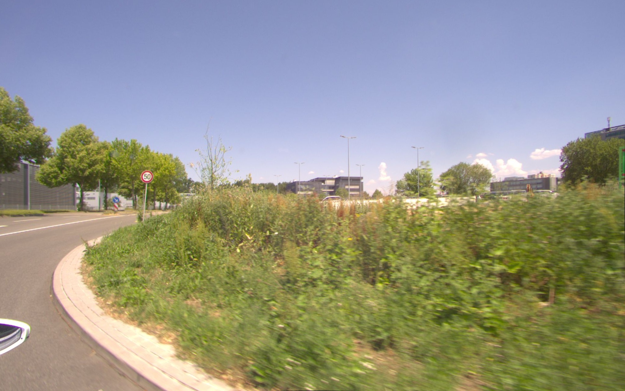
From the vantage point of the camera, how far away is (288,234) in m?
6.83

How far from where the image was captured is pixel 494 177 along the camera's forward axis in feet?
230

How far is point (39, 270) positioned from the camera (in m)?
6.95

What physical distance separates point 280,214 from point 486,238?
471 centimetres

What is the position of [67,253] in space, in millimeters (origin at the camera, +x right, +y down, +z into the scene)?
(-6948, 1411, 9047)

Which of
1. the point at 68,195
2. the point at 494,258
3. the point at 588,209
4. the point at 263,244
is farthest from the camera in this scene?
the point at 68,195

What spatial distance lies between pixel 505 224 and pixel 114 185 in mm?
57334

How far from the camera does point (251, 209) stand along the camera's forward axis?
25.2ft

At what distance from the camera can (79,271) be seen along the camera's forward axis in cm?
648

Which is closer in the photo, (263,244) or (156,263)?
(156,263)

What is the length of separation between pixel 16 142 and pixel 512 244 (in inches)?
1225

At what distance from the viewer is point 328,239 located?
19.2 ft

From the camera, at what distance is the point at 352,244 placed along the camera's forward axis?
224 inches

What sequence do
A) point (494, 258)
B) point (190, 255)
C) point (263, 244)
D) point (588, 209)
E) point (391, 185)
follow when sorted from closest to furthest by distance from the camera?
point (494, 258)
point (588, 209)
point (190, 255)
point (263, 244)
point (391, 185)

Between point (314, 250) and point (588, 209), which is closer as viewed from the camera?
point (588, 209)

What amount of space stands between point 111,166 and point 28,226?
28.7 metres

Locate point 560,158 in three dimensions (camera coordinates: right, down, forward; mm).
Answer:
(31317, -5208, 40463)

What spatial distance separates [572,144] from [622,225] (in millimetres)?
43690

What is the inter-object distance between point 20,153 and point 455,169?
71601mm

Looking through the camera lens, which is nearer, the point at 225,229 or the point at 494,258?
the point at 494,258

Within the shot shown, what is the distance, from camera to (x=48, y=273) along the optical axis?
6.81 m

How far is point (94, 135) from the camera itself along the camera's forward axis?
3906 centimetres

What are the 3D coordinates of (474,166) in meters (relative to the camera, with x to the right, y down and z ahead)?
(34.68, -7.18, 68.59)
